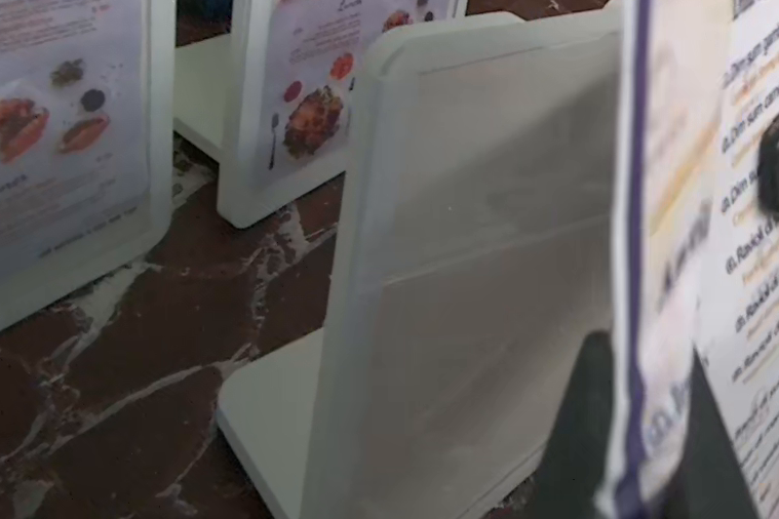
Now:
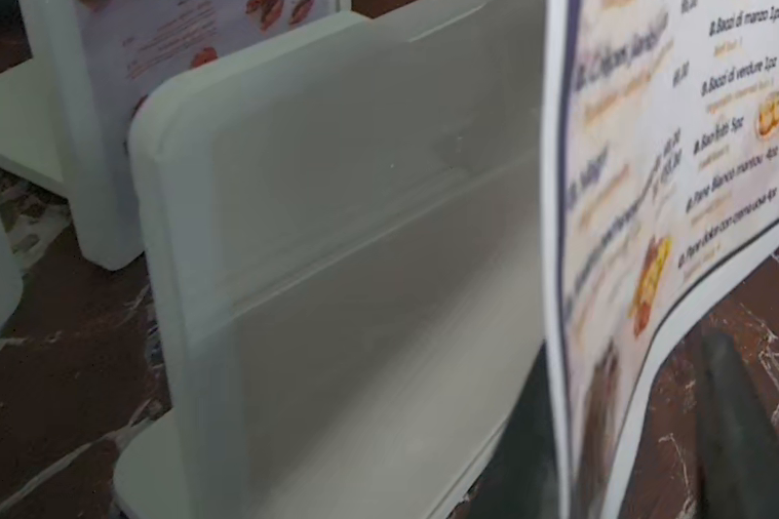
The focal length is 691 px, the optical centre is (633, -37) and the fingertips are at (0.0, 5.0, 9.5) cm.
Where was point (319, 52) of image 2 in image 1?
[494, 35]
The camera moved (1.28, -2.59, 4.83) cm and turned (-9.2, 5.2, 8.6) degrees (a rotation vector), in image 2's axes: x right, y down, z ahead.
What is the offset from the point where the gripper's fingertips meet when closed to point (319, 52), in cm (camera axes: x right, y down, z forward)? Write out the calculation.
Match in image 1: (494, 35)
Lens distortion: small
Corrected for the turn = (494, 35) rotated by (9.2, -5.2, -8.6) degrees = (433, -50)
Shift in x = 433 - 319 = 114 px
Pixels from centre = 433 - 633 = -200 px
Depth = (focal length · move right - pixels from centre · move ahead) / shift = (691 · 1.28 - (-200) · 4.83) / 114 = (884.48 - (-966)) / 114 = 1850.48 / 114 = 16.2 cm
Right of the camera = (x - centre x) · depth / focal length = (319 - 633) · 16.2 / 691 = -7.4 cm
Down from the camera = (y - centre y) · depth / focal length = (52 - (-37)) · 16.2 / 691 = 2.1 cm
From the fingertips = (right, down, depth) - fingertips = (-7.4, 2.1, 16.2) - (0.0, 5.0, 9.5) = (-7.4, -2.9, 6.7) cm
If I closed now, would that point be between the fingertips? no
